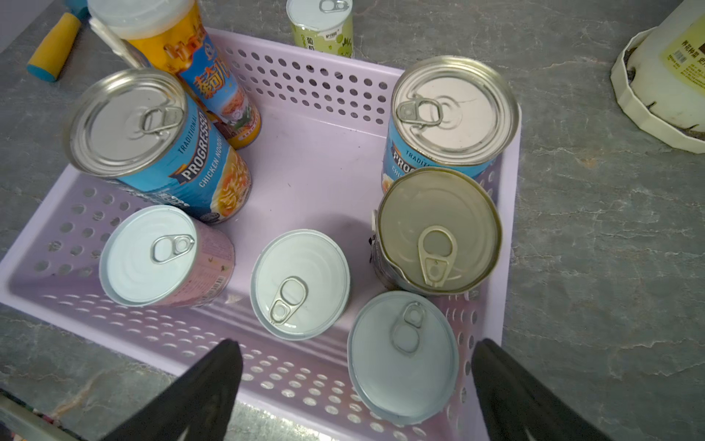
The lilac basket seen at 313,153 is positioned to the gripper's left.
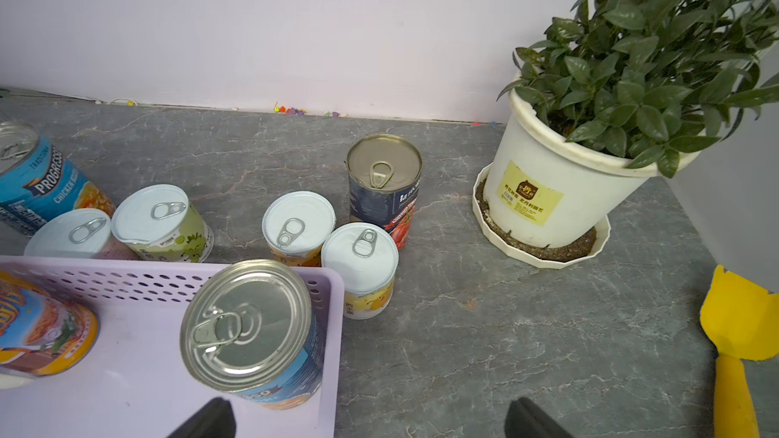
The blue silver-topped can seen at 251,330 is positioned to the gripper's left.
